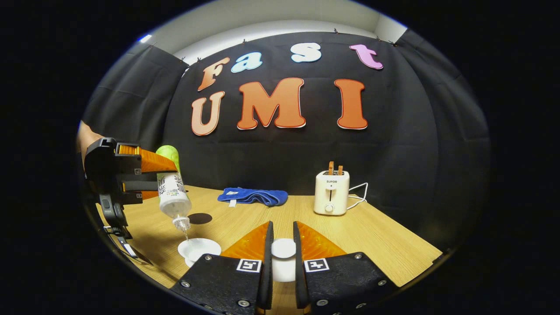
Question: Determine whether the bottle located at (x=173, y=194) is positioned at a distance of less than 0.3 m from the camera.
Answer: Yep

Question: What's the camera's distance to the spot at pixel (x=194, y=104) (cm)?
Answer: Around 81.8 cm

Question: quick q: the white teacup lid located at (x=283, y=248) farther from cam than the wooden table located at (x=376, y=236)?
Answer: Nope

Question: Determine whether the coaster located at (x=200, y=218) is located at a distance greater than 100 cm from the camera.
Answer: Nope

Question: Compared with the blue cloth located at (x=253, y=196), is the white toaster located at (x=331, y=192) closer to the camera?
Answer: Yep

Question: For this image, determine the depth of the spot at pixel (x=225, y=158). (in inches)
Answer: Around 30.7 in

